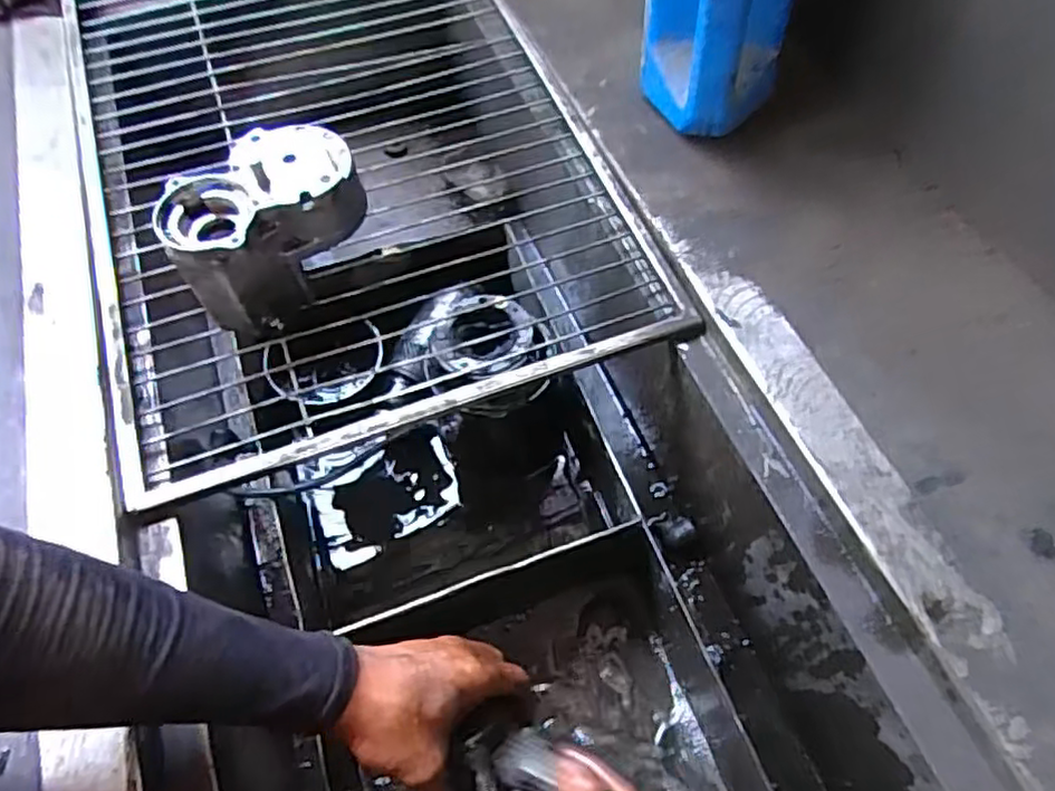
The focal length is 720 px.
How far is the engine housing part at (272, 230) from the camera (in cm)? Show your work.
Edges: (182, 277), (357, 168)
Real size ~ 15.3 cm
Apparent size = sqrt((357 - 182)**2 + (277 - 168)**2) = 206 px
Distance = focal length * real size / apparent size = 720 * 15.3 / 206 = 53.5 cm
